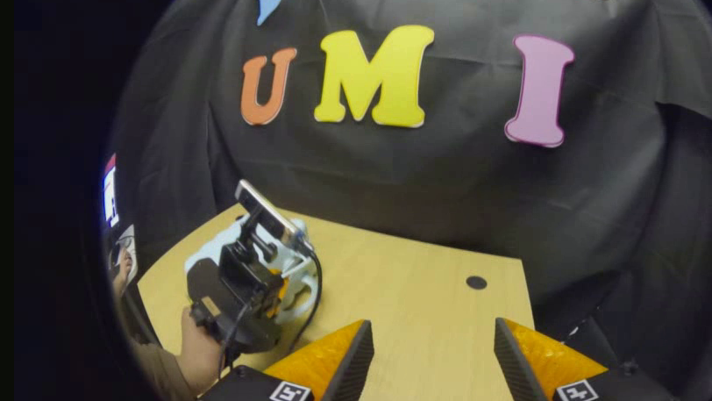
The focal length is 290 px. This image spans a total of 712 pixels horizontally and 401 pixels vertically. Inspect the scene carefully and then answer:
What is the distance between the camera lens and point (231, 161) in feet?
3.943

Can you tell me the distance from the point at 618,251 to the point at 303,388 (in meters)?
0.941

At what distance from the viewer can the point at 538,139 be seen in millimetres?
543

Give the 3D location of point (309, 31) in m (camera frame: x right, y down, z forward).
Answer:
(-0.218, -0.656, 0.774)

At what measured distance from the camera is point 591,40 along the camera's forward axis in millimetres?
387

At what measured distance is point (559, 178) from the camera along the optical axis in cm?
56.7

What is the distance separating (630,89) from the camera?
390 mm

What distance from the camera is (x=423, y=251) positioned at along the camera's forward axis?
775mm

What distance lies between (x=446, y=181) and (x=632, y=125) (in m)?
0.588

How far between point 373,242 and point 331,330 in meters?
0.380

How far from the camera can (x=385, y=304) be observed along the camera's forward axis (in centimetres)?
56.9

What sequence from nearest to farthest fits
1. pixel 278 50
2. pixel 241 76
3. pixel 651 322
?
1. pixel 651 322
2. pixel 278 50
3. pixel 241 76

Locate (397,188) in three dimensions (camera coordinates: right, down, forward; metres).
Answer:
(0.119, -0.040, 0.777)

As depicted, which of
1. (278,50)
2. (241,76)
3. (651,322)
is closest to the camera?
(651,322)

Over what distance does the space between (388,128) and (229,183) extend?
91.9cm

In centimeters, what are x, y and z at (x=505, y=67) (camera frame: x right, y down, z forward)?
(33.6, -38.5, 52.1)

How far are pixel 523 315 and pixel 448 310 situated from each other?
0.182m

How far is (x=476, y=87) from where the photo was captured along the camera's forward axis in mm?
571

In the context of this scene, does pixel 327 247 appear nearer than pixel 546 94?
No

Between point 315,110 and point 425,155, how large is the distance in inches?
16.04

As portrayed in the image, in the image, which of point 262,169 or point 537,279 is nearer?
point 537,279

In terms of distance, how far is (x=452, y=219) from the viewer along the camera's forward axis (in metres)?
0.748

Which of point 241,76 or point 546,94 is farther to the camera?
point 241,76
